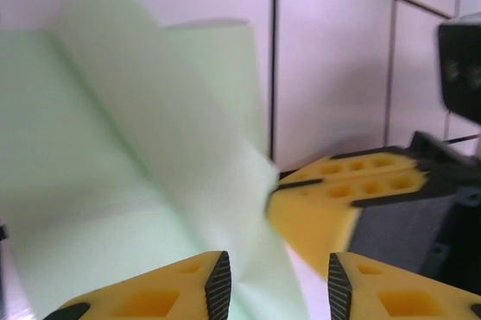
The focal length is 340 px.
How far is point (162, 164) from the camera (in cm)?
12.0
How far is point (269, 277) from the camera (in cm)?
16.4
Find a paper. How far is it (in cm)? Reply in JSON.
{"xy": [167, 115], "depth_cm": 11.9}
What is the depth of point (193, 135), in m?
0.126
